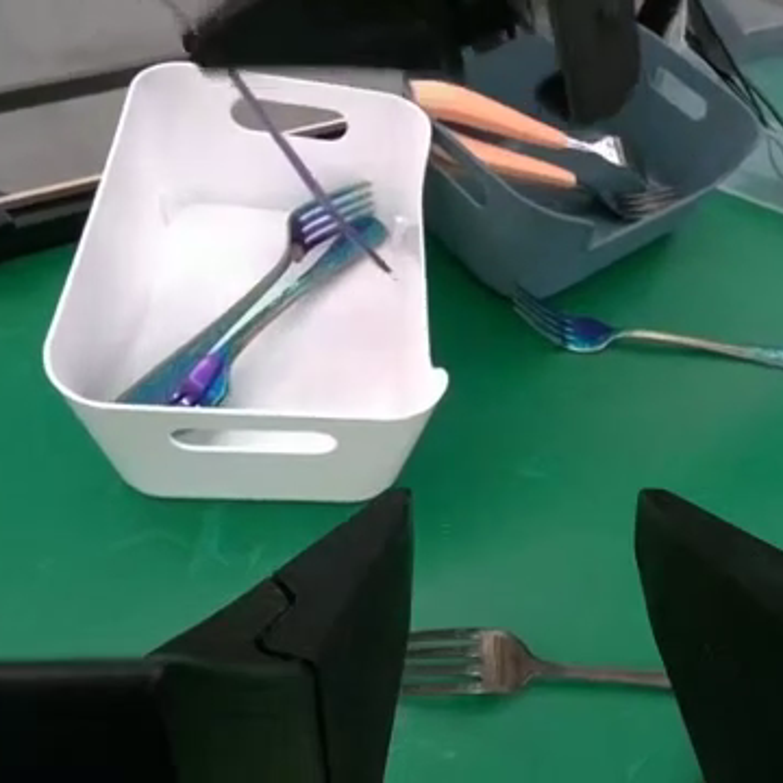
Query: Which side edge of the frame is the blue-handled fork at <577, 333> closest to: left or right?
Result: right
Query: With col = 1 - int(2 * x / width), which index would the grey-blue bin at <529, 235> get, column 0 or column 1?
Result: column 0
